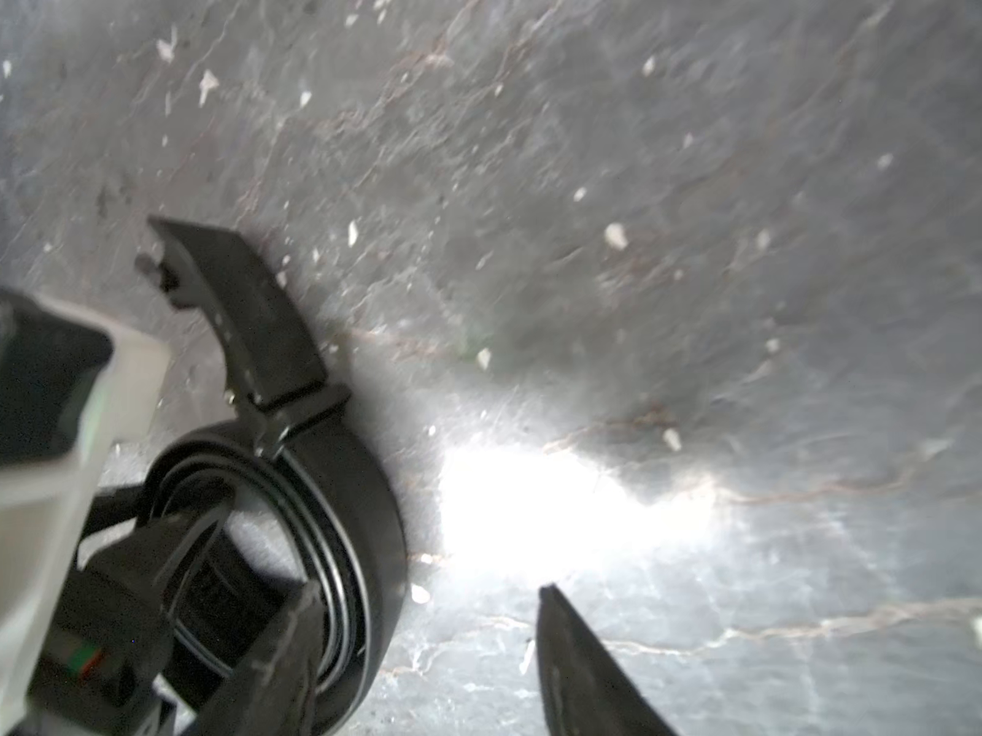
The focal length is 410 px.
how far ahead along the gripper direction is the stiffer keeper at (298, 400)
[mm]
57 mm
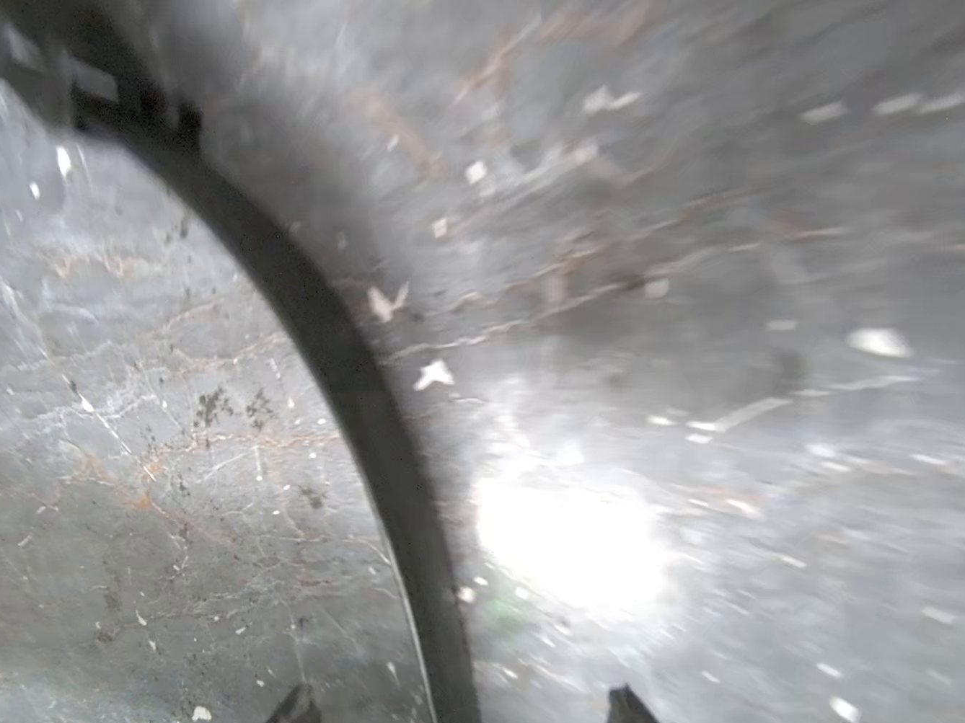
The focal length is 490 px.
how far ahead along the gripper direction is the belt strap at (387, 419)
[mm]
73 mm
